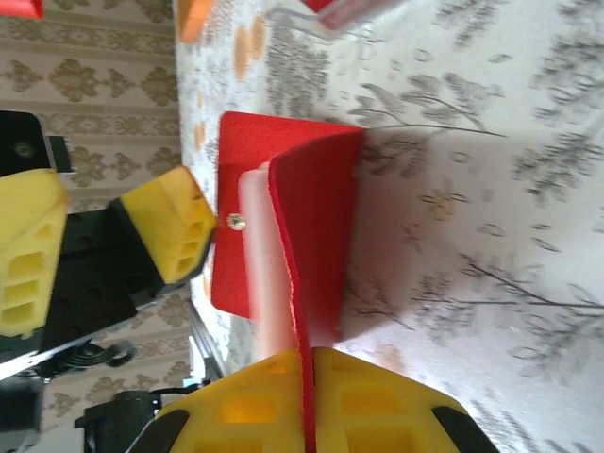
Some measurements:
How far away from the viewer does the spot at pixel (x=228, y=374) sit?
A) 0.89 m
B) 0.43 m
Answer: B) 0.43 m
From the camera's point of view, is the spot at pixel (x=488, y=96) or the spot at pixel (x=125, y=432) farther away?
A) the spot at pixel (x=125, y=432)
B) the spot at pixel (x=488, y=96)
Answer: A) the spot at pixel (x=125, y=432)
Determine whether the spot at pixel (x=58, y=144) is located at a distance greater than 0.1 m from the camera.
A) Yes
B) No
Answer: A) Yes
Where along the depth axis is the spot at pixel (x=184, y=31), counting from the camera?
A) 0.41 m
B) 0.69 m
Answer: A) 0.41 m
At what distance from the camera does the spot at pixel (x=209, y=306) appear?
A) 0.78 m
B) 0.50 m
C) 0.32 m
Answer: B) 0.50 m
What's the camera's distance to the spot at pixel (x=85, y=335)?
A) 0.17 m
B) 0.38 m
C) 0.81 m
D) 0.08 m
Answer: A) 0.17 m
